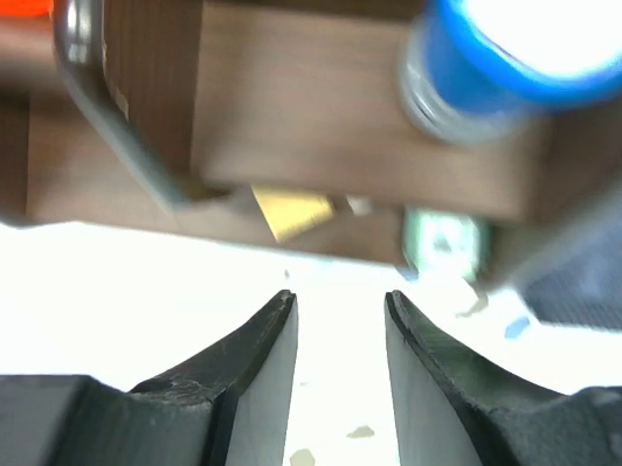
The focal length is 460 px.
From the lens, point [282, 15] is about 120 millimetres away.
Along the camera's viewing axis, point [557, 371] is 204 millimetres out.
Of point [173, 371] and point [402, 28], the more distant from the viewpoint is point [402, 28].
